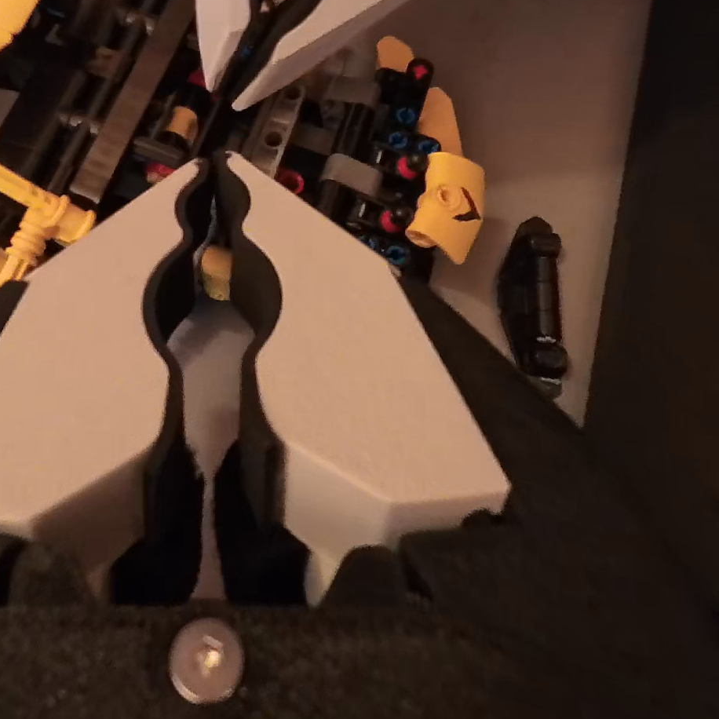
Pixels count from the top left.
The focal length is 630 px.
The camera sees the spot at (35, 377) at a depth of 0.07m.
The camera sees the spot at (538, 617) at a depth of 0.07m.
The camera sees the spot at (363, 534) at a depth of 0.07m.
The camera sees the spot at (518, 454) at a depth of 0.08m.
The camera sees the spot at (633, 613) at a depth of 0.07m.
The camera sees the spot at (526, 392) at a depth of 0.09m.
